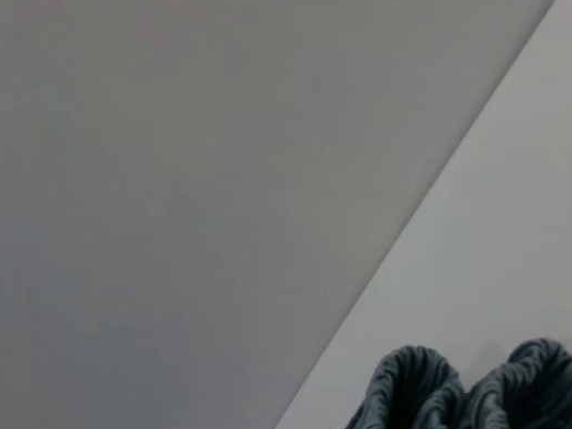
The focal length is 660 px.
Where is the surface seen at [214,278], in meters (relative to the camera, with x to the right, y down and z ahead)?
(-0.041, 0.036, 0.382)

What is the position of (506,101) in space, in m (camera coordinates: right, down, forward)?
(0.122, -0.063, 0.366)

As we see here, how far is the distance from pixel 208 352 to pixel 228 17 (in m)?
0.198

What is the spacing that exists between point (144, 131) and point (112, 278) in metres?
0.085

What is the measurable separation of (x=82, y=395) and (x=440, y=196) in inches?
9.31

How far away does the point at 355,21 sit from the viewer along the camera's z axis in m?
0.342

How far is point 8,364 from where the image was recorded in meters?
0.369

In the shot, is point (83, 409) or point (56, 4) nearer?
point (56, 4)

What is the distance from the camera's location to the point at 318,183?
0.376 m

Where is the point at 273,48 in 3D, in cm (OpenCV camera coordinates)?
(-0.6, -8.4, 33.6)

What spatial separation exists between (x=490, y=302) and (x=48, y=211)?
0.219m

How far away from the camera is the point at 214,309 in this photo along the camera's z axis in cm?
39.2

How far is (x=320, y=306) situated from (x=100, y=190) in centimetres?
15.2

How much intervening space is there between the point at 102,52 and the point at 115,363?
0.587ft

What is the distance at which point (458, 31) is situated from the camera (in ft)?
1.185

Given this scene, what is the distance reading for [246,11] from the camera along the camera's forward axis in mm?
324

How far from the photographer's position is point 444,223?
0.368 m

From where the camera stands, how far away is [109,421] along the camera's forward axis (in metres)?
0.405

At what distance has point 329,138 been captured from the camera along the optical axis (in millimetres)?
366
